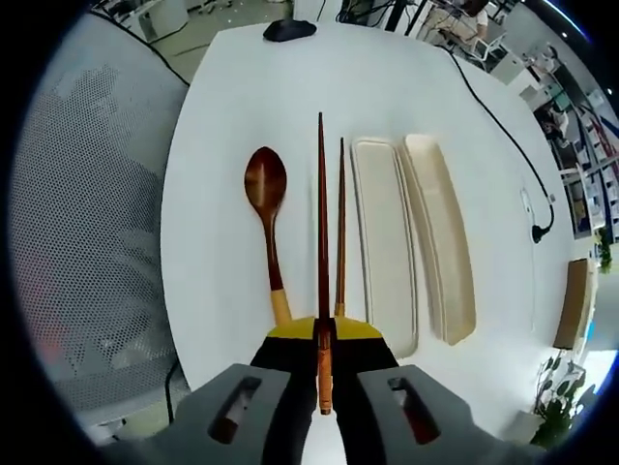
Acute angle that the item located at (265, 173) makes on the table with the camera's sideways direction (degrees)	85
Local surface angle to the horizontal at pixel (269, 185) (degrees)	20
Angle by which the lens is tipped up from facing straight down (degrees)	11
